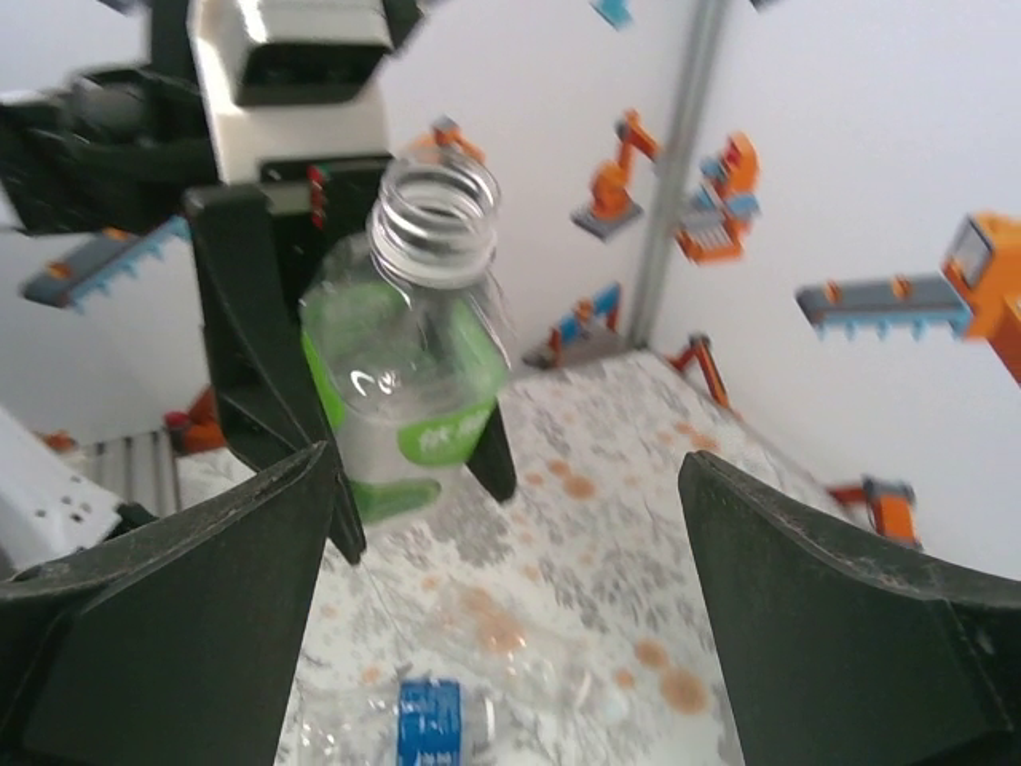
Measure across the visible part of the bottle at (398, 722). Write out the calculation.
Physical size ≈ 17.3 cm
Opposite edges: (300, 722), (511, 722)
Size in the image = 511 − 300 = 211 px
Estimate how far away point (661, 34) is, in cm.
80.7
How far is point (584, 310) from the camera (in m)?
1.024
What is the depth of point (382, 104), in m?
0.220
